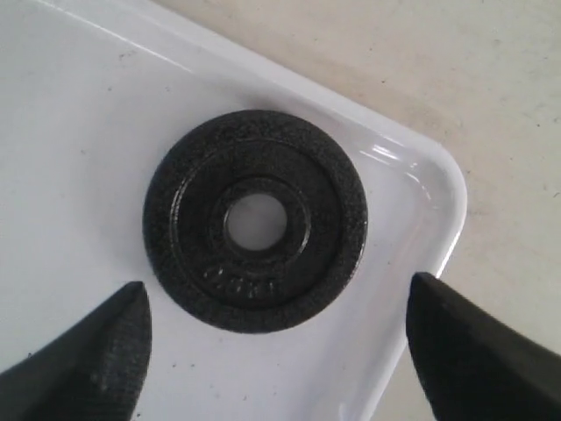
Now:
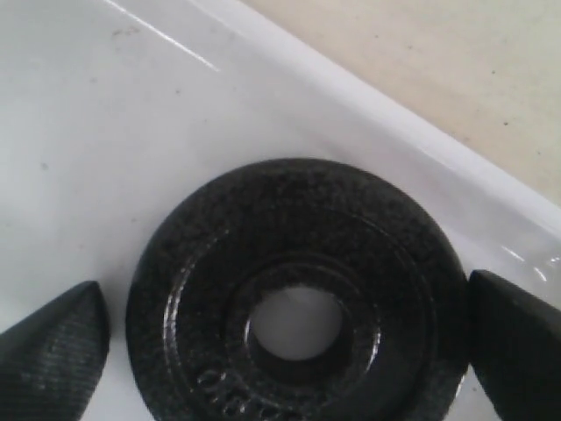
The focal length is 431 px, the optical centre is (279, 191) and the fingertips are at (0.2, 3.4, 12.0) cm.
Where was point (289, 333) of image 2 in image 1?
[252, 232]
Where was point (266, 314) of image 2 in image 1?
[236, 221]
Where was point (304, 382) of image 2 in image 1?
[270, 254]
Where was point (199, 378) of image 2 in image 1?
[205, 274]
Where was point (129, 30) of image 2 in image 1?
[130, 53]
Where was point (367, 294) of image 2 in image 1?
[299, 193]
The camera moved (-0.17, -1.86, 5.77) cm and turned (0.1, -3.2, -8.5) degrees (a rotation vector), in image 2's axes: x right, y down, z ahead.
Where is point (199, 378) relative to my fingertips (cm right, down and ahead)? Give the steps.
In image 1: (205, 274)
Lens distortion: small
Corrected for the turn = (205, 274) rotated by (-0.1, 3.2, 8.5) degrees = (218, 264)
Disparity in y = 264 − 378 = -114 px
Pixels from centre = 264 − 191 = 73 px
Depth = (focal length × move down − pixels from centre × move ahead) ÷ disparity = (431 × (-1.86) − 73 × 5.77) ÷ (-114) = (-801.66 − 421.21) ÷ (-114) = -1222.87 ÷ (-114) = 10.7 cm
Right of the camera = (x − centre x) × depth ÷ focal length = (199 − 279) × 10.7 ÷ 431 = -2.0 cm
Down from the camera = (y − centre y) × depth ÷ focal length = (378 − 191) × 10.7 ÷ 431 = 4.6 cm
From the fingertips = (right, down, depth) − fingertips = (-2.0, 4.6, 10.7) − (0.2, 3.4, 12.0) = (-2.2, 1.2, -1.3) cm
If I closed now, would that point be between the fingertips? maybe
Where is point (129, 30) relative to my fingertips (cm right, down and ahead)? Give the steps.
In image 1: (130, 53)
Lens distortion: small
Corrected for the turn = (130, 53) rotated by (-0.1, 3.2, 8.5) degrees = (178, 38)
Disparity in x = 178 − 129 = 49 px
Pixels from centre = 178 − 279 = -101 px
Depth = (focal length × move right − pixels from centre × move ahead) ÷ disparity = (431 × (-0.17) − (-101) × 5.77) ÷ 49 = (-73.27 − (-582.77)) ÷ 49 = 509.5 ÷ 49 = 10.4 cm
Right of the camera = (x − centre x) × depth ÷ focal length = (129 − 279) × 10.4 ÷ 431 = -3.6 cm
Down from the camera = (y − centre y) × depth ÷ focal length = (30 − 191) × 10.4 ÷ 431 = -3.9 cm
From the fingertips = (right, down, depth) − fingertips = (-3.6, -3.9, 10.4) − (0.2, 3.4, 12.0) = (-3.8, -7.3, -1.6) cm
If I closed now, would that point be between the fingertips? no
